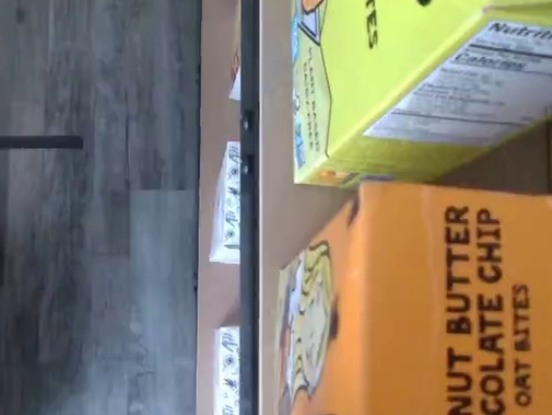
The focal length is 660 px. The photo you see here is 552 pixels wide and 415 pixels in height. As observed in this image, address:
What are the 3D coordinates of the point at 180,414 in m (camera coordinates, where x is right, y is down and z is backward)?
(-0.136, 0.294, -0.933)

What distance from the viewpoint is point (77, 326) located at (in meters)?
0.94

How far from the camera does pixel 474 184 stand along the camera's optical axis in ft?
0.92

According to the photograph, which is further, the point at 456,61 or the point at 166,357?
the point at 166,357

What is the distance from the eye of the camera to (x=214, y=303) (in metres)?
0.90

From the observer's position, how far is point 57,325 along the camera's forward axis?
93.1 centimetres

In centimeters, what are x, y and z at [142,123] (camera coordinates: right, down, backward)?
(-20.4, -12.9, -100.9)

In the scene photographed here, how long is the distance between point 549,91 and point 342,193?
11.7 cm

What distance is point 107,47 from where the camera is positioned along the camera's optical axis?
102.4 centimetres

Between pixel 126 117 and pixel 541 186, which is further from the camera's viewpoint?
pixel 126 117

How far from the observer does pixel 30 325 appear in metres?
0.93

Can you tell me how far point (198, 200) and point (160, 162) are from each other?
0.08 meters

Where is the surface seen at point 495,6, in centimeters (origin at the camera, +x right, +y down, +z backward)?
(4.1, -3.8, -12.6)

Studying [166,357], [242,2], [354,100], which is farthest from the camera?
[166,357]

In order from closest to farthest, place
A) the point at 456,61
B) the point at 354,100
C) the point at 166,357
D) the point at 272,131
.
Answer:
the point at 456,61
the point at 354,100
the point at 272,131
the point at 166,357

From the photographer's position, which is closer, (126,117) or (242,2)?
(242,2)

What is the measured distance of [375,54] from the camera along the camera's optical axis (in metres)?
0.18

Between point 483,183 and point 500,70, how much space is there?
137 millimetres

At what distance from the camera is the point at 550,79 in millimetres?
155

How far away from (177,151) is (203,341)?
11.72 inches

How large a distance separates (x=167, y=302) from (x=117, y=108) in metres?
0.30

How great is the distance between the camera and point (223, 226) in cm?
73.3

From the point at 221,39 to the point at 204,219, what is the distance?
0.27 meters
